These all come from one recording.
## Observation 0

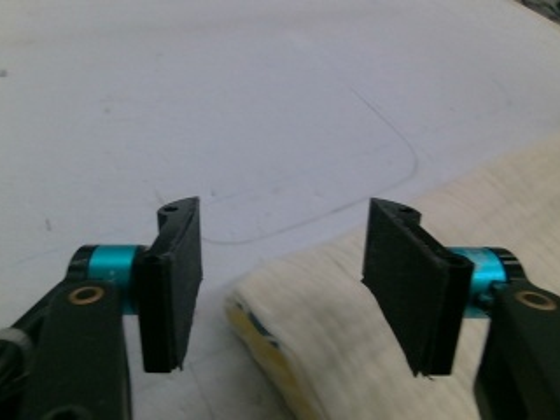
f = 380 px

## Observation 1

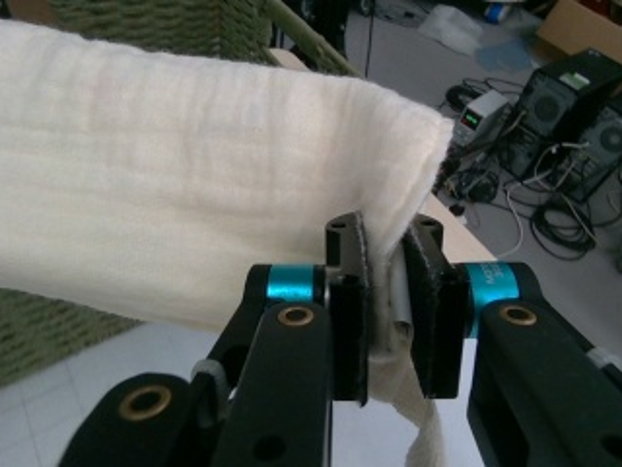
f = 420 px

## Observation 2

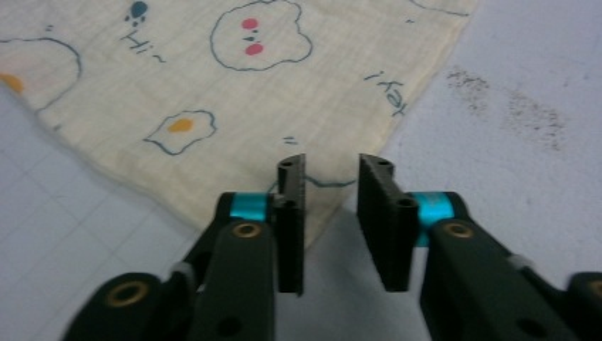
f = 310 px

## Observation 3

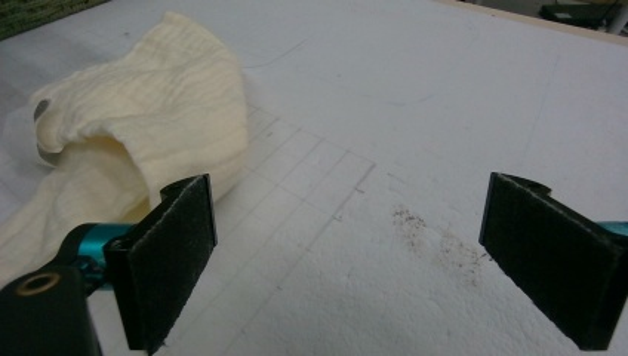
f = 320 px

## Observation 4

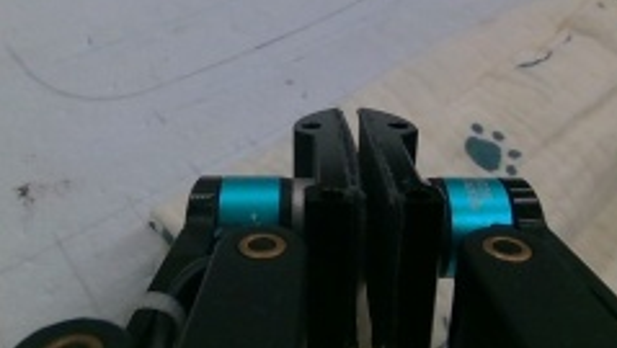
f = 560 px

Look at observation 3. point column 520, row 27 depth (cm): 32.0
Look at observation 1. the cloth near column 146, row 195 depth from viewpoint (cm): 14.3
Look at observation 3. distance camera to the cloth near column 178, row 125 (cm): 14.8
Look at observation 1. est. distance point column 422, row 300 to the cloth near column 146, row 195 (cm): 10.1
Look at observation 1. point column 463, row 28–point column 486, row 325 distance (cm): 253.1
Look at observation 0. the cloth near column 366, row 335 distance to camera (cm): 11.1
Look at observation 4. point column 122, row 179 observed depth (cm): 15.0
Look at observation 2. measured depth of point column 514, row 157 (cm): 11.9
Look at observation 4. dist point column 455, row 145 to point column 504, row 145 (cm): 1.5
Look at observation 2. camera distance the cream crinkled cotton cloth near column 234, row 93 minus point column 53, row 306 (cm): 4.0
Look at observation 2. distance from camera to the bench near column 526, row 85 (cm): 13.5
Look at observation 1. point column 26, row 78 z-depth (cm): 15.0
